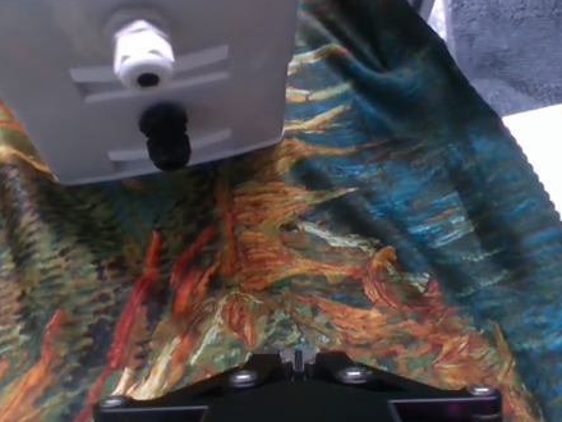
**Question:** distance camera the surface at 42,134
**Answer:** ~361 millimetres

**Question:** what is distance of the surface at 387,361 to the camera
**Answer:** ~378 millimetres

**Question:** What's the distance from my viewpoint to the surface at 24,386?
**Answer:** ~363 millimetres

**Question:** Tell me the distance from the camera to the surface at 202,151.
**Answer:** ~420 millimetres

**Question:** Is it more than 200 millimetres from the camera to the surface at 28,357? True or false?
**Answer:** true

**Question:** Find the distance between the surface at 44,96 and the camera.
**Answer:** ~326 millimetres

